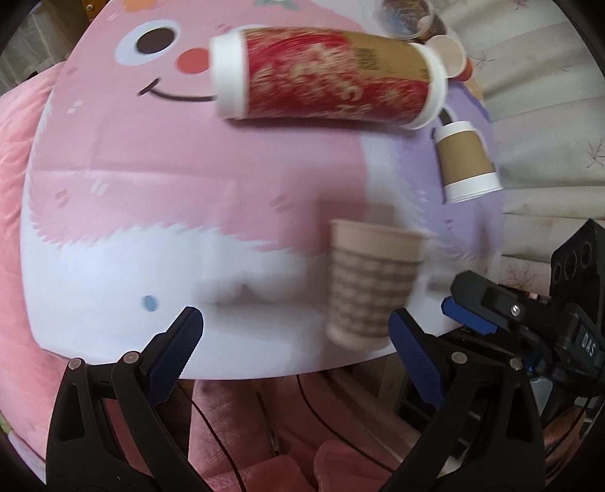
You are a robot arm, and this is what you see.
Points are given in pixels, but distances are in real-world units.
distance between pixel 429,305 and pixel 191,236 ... 10 inches
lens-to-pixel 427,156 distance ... 8 inches
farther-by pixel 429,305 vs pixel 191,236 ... 3 inches
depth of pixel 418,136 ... 8 inches
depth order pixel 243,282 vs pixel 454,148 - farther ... pixel 454,148
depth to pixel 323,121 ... 7 inches
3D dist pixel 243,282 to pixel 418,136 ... 9 inches
